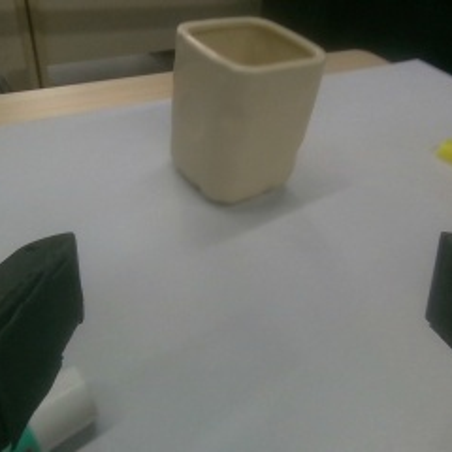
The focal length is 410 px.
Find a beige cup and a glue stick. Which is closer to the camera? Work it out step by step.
Beige cup: at (247, 104), depth ≈ 24.6 cm
Glue stick: at (61, 417), depth ≈ 17.4 cm
Compare the depths: 17.4 < 24.6
Closer: glue stick
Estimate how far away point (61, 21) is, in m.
1.350
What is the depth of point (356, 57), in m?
0.649
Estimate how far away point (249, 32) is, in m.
0.301
